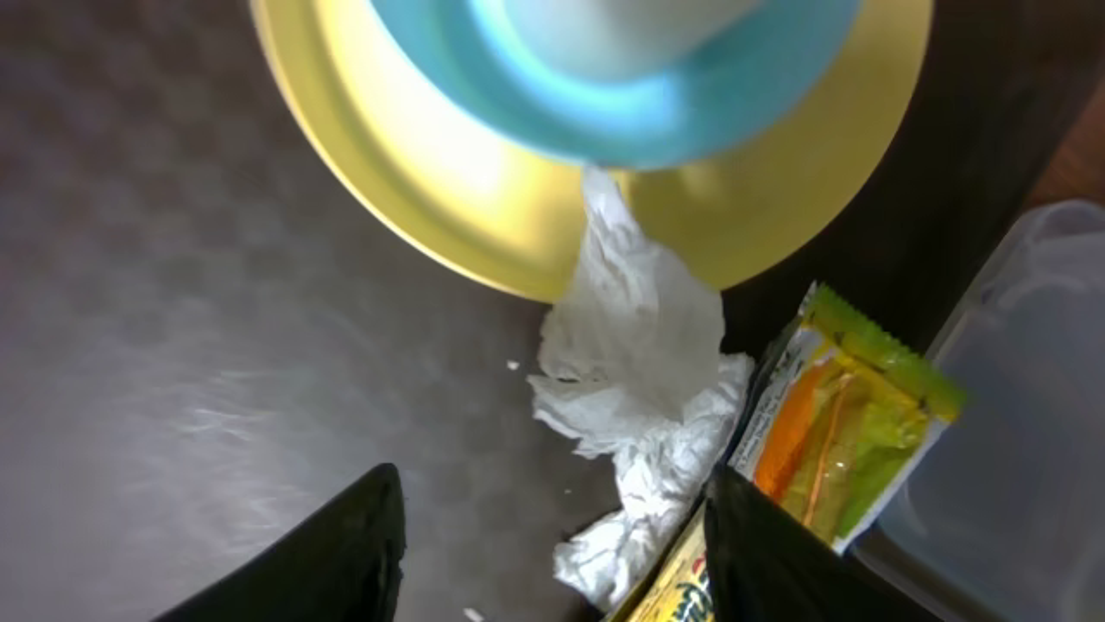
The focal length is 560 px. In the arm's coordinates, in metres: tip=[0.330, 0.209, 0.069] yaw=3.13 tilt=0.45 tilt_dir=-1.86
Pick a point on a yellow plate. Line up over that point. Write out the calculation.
Yellow plate: at (480, 201)
Spot straight below the gripper: (514, 423)
Gap right in the image: about -0.011 m
Gap up in the image: about 0.066 m
Image right, in the arm's axes = (cos(yaw), sin(yaw)) = (cos(3.13), sin(3.13)) = (-1.000, 0.012)
Image up, in the arm's axes = (-sin(yaw), cos(yaw)) = (-0.012, -1.000)
Move = gap right * image right + gap up * image up = -0.011 * (-1.000, 0.012) + 0.066 * (-0.012, -1.000) = (0.010, -0.066) m
Target = tip + move = (0.330, 0.209) + (0.010, -0.066) = (0.340, 0.143) m
Length of the move = sqrt(0.010^2 + (-0.066)^2) = 0.067 m
Lined up already (within 0.02 m)? 0.067 >= 0.02, so no
